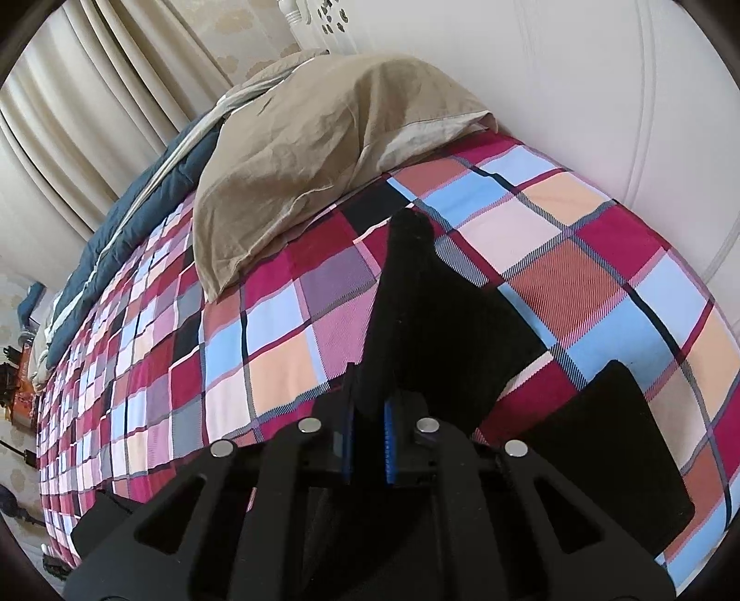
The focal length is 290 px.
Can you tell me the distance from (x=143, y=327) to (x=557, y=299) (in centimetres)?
54.7

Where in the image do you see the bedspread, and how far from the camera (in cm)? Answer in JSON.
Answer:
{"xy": [578, 277], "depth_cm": 14.9}

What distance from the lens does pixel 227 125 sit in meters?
0.45

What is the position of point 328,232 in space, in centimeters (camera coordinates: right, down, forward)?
(-4.2, -6.8, 28.1)

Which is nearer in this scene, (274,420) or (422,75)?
(274,420)

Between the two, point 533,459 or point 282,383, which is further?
point 282,383

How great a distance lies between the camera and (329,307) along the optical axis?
0.23 meters

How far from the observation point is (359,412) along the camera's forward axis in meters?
0.09

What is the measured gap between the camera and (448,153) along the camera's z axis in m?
0.27

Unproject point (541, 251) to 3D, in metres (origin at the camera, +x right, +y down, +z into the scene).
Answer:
(0.119, -0.033, 0.170)

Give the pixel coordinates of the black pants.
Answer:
(425, 324)

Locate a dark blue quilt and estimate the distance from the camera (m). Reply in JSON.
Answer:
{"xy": [139, 207], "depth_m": 0.578}

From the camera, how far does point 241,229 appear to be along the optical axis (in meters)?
0.28

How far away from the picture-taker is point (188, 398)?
0.24m

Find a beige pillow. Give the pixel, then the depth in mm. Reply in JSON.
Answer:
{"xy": [314, 157], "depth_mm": 254}

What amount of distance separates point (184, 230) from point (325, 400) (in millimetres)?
564

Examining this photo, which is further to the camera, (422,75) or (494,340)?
(422,75)

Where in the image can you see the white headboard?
(578, 92)

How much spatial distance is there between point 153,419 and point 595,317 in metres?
0.44

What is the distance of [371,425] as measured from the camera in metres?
0.09

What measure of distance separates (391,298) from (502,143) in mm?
260

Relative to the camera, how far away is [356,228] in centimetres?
26.7
